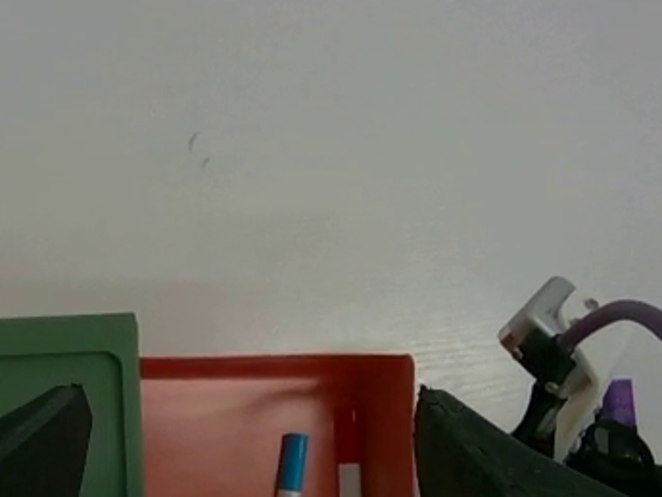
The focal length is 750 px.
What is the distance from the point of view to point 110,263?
0.46 metres

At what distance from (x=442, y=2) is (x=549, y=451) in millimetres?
374

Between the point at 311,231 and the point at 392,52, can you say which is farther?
the point at 392,52

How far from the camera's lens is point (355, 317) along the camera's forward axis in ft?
1.65

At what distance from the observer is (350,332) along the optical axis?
49.8 cm

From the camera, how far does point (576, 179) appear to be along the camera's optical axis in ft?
1.91

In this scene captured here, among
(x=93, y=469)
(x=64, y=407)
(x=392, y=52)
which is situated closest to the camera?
(x=64, y=407)

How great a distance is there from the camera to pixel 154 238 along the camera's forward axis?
0.48 metres

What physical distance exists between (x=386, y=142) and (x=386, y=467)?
0.25m

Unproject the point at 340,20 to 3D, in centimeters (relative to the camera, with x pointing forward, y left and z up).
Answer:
(55.8, -0.6, 16.4)

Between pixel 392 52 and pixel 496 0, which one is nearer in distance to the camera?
pixel 392 52

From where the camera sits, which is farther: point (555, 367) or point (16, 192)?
point (16, 192)

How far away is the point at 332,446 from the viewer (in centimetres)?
40.4

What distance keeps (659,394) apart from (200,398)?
351 millimetres

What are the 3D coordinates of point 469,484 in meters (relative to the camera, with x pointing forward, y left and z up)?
(0.108, -0.020, -0.034)

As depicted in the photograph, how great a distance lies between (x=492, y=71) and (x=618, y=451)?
0.33m

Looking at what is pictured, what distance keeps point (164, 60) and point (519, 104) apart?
10.40 inches

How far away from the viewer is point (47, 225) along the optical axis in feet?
1.50

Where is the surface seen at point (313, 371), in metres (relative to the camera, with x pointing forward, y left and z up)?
(0.401, 0.010, -0.066)

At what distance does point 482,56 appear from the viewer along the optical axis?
586 mm

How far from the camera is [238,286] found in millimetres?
485

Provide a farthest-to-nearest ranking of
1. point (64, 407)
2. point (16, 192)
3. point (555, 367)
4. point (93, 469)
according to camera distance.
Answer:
point (16, 192), point (555, 367), point (93, 469), point (64, 407)

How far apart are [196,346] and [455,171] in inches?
8.90
